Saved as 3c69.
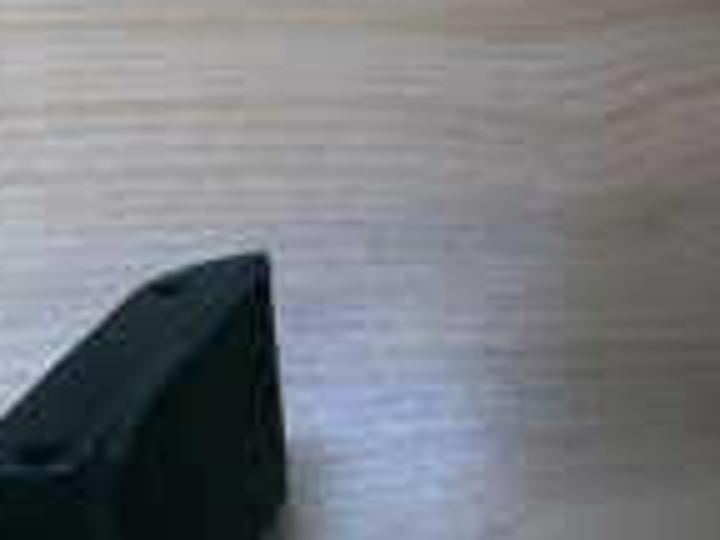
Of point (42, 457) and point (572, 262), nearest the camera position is point (42, 457).
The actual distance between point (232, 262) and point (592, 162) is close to 5 cm.
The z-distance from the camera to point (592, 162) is 13 cm.
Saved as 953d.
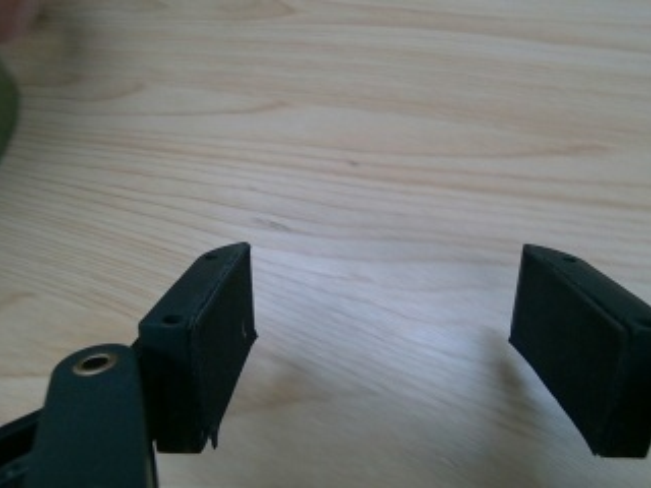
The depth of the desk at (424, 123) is 16 cm.
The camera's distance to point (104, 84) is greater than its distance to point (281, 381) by 8 cm.
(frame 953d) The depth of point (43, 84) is 20 cm.
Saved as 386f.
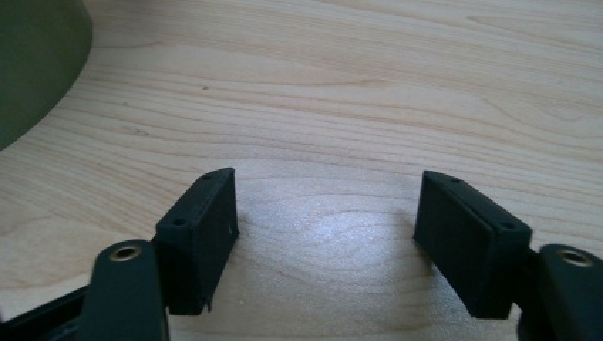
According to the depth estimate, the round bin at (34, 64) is 13 cm from the camera.
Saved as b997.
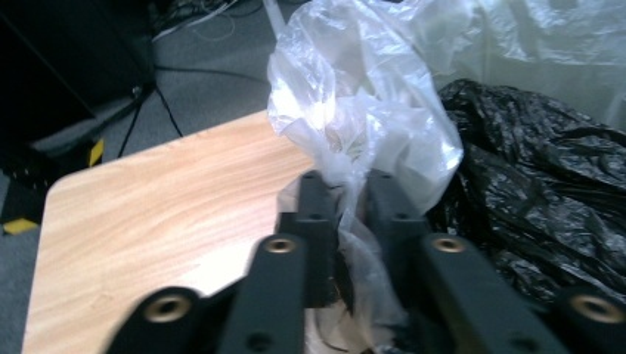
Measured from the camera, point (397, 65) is 13 cm away.
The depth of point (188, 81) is 140 cm.
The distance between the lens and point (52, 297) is 32 cm.
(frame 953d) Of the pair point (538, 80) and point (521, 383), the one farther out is point (538, 80).
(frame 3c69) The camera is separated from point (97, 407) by 7 cm.
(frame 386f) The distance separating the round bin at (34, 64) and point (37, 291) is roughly 9 cm.
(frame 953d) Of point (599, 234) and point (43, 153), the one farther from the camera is point (43, 153).
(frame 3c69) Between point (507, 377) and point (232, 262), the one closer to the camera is point (232, 262).
